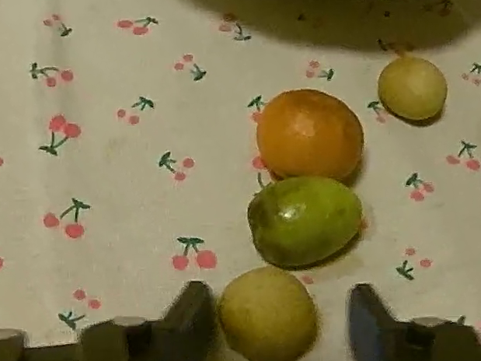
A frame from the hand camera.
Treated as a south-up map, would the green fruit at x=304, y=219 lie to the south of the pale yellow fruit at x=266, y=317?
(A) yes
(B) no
(A) yes
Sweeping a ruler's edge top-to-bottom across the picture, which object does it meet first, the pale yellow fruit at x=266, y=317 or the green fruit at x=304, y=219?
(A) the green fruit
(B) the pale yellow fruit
(A) the green fruit
